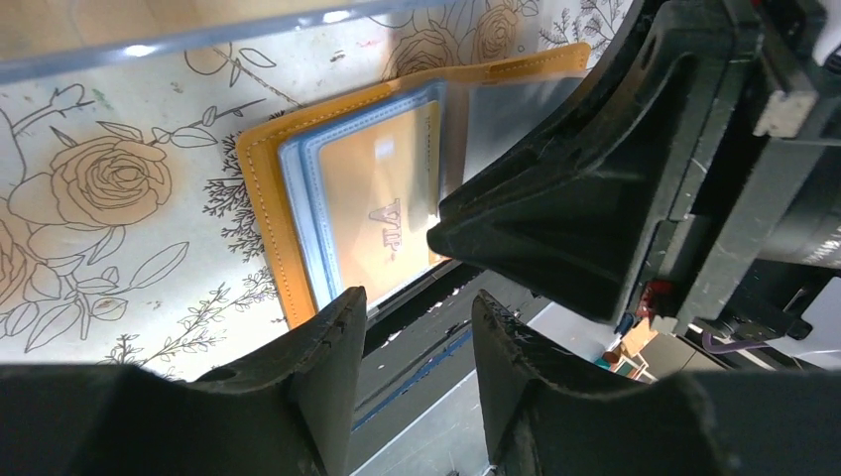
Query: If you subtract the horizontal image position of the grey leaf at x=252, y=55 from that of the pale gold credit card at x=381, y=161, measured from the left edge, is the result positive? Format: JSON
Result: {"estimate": "yes"}
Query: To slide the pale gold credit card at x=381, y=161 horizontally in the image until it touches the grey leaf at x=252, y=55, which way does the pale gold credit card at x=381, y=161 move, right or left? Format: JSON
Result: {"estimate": "left"}
